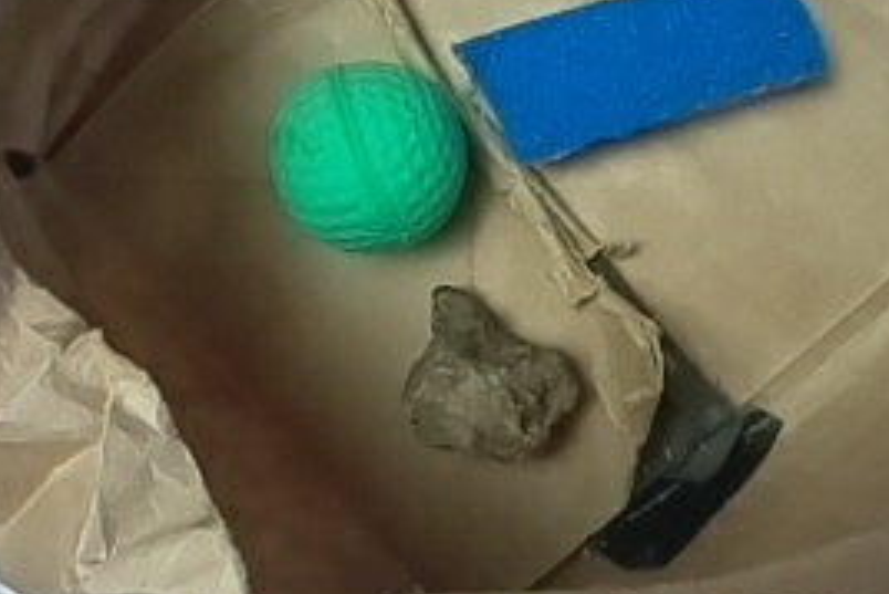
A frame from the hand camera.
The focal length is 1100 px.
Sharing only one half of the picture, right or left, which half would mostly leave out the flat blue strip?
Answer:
left
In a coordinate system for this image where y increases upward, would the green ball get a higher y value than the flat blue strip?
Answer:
no
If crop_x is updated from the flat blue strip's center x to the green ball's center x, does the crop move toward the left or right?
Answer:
left
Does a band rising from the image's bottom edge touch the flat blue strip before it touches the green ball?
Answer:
no
